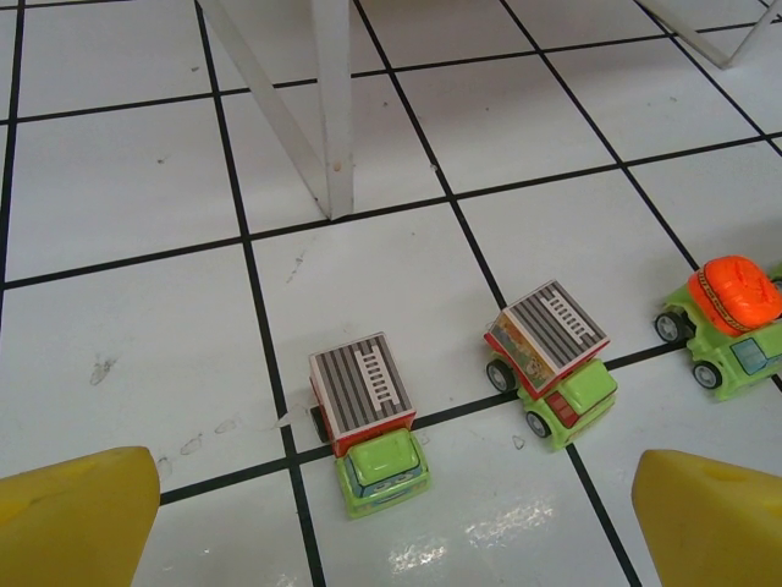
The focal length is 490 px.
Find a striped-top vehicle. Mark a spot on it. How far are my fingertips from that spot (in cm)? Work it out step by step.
Where the fingertips would meet: pixel (395, 472), depth ≈ 9.4 cm
Striped-top vehicle: pixel (544, 339), depth ≈ 16.2 cm
Forward = object depth − fingertip depth = 16.2 − 9.4 = 6.8 cm
Right of the fingertips ≈ 5.1 cm
Down from the fingertips ≈ -2.0 cm
Distance = √(forward² + right² + down²) = √(6.8² + 5.1² + (-2.0)²) = 8.7 cm
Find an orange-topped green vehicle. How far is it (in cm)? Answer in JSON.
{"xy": [726, 311], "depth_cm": 18.0}
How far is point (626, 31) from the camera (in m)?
0.32
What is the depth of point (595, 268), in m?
0.22
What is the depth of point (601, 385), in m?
0.16
